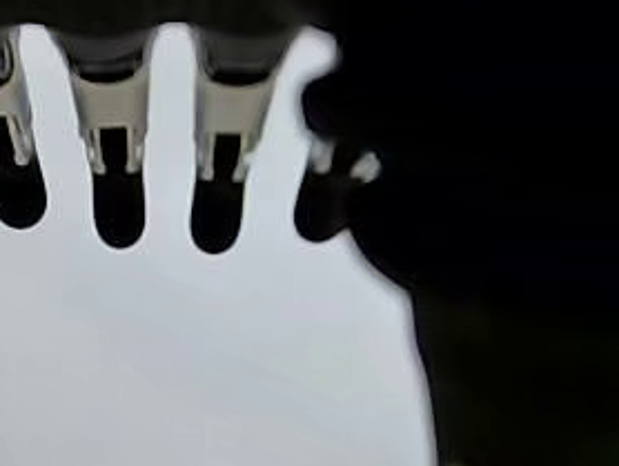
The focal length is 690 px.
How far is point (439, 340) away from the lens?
0.065 metres

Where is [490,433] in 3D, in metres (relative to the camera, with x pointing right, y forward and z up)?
(0.017, 0.068, -0.019)

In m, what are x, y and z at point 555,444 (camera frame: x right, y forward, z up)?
(0.022, 0.065, -0.020)

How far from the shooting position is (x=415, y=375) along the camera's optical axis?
0.738 feet

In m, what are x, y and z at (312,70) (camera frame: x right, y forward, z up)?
(0.000, 0.274, 0.059)

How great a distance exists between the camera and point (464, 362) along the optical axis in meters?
0.065

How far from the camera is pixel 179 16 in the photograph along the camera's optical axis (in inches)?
2.91

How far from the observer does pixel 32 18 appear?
8.1 cm

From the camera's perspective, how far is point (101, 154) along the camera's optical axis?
7.58 inches

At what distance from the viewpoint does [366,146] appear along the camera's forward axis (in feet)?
0.199

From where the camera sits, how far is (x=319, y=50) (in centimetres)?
27.9

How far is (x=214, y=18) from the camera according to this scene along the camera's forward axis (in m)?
0.073
